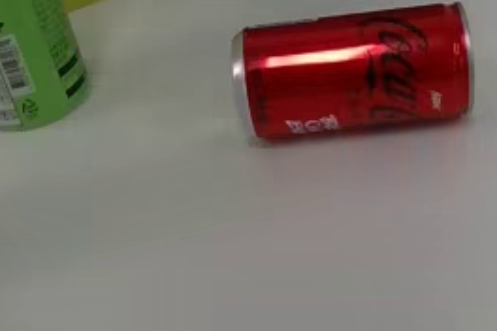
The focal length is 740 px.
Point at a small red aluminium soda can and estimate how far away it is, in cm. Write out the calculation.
Pixel: (411, 63)
Endpoints: (236, 87), (471, 58)
Span in the image = sqrt((471 - 236)^2 + (87 - 58)^2) = 237 px
True span ≈ 10.3 cm
Depth = focal length * true span / span in the image = 740 * 10.3 / 237 = 32.2 cm
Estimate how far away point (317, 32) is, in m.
0.33
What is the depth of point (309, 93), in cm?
32.6
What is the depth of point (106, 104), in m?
0.40
